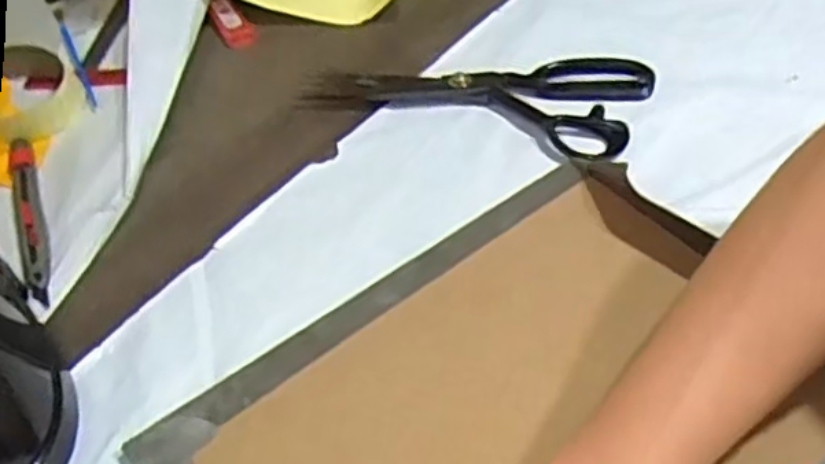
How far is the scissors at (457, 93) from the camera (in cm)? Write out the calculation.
Edges: (302, 95), (652, 95)
Actual size across the line of sight ≈ 24.5 cm
Size in the image = 652 - 302 = 350 px
Focal length ≈ 810 px
Depth = focal length × actual size / size in the image = 810 × 24.5 / 350 = 56.7 cm
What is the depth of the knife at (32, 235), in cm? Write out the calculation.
Edges: (19, 141), (42, 307)
Actual size across the line of sight ≈ 10.8 cm
Size in the image = √((42 - 19)² + (307 - 141)²) = 168 px
Depth = focal length × actual size / size in the image = 810 × 10.8 / 168 = 52.1 cm
